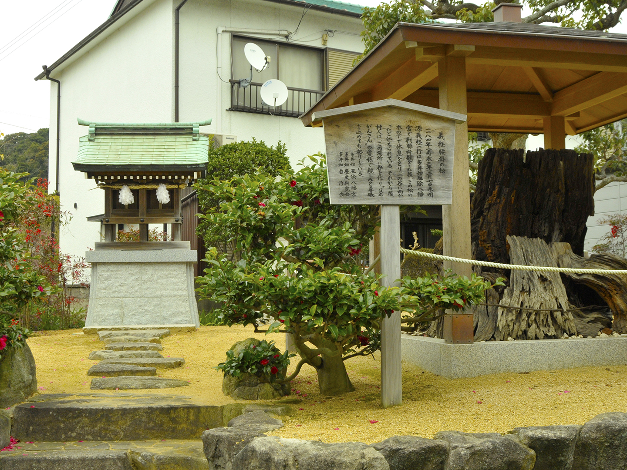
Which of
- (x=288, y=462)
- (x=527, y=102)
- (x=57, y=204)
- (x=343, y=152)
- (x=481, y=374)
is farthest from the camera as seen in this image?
(x=57, y=204)

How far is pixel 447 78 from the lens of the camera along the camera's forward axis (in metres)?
5.62

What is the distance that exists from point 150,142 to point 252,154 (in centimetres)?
250

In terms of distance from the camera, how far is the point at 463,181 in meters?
5.60

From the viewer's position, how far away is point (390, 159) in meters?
4.79

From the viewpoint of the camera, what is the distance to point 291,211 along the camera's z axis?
4911mm

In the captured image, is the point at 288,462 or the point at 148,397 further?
the point at 148,397

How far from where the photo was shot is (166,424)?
4778mm

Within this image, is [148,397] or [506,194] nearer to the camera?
[148,397]

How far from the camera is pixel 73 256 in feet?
51.2

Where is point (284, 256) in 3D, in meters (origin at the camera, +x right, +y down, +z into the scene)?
(-0.25, 0.18, 4.99)

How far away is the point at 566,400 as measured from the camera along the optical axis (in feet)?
15.4

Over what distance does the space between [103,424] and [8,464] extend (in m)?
0.76

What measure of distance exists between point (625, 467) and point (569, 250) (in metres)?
3.43

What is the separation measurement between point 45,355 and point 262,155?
21.9 ft

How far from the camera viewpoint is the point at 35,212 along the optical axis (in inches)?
445

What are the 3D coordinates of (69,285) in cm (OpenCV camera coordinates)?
(-604, 124, 1433)

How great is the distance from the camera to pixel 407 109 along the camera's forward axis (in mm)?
4829

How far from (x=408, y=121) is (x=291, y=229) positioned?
51.3 inches

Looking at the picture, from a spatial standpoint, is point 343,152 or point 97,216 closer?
point 343,152

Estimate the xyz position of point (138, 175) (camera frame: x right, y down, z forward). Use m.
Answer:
(-3.20, -1.10, 10.66)

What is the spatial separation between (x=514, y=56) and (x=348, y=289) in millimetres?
3042

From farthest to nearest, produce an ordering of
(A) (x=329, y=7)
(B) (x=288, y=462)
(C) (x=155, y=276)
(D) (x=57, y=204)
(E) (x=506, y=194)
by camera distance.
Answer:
(A) (x=329, y=7) > (D) (x=57, y=204) > (C) (x=155, y=276) > (E) (x=506, y=194) > (B) (x=288, y=462)
